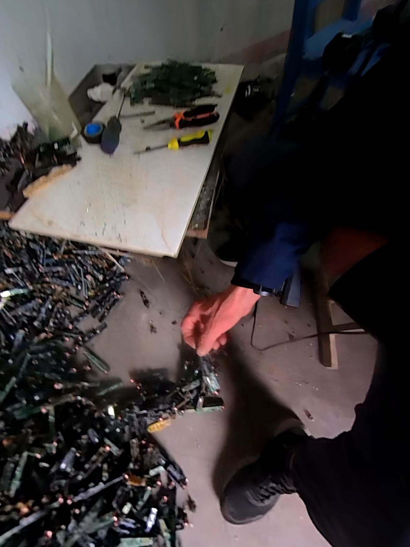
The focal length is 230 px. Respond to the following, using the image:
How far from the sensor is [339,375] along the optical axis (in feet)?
2.053

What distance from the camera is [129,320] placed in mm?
755

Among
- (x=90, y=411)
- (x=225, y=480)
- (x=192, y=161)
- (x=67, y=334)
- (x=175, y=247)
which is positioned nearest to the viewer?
(x=175, y=247)

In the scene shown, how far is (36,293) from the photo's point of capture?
30.53 inches

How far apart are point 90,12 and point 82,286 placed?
3.409ft

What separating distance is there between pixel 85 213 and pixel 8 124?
107.5cm

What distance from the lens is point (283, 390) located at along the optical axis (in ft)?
2.053

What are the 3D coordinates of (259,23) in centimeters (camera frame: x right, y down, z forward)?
(21.9, -99.8, 87.4)

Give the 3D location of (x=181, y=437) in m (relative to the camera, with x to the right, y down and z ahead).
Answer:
(-0.059, 0.418, 0.602)

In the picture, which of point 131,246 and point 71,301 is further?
point 71,301

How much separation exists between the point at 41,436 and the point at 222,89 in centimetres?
87.8

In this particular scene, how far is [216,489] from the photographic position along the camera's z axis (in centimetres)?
54.7

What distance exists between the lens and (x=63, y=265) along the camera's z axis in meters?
0.797

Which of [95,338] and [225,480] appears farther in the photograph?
[95,338]

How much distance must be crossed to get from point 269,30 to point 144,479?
5.237 feet

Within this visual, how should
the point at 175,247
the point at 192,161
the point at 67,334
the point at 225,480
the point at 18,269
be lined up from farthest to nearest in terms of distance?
the point at 18,269 → the point at 67,334 → the point at 225,480 → the point at 192,161 → the point at 175,247

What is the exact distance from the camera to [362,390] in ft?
1.987

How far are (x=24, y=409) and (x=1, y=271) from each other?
1.653ft

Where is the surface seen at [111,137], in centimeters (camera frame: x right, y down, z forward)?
(-17.6, -25.9, 43.6)

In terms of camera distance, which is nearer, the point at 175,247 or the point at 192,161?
the point at 175,247

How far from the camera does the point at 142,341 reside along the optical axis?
28.45 inches

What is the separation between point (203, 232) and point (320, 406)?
0.566 metres

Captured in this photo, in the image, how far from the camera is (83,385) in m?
0.644
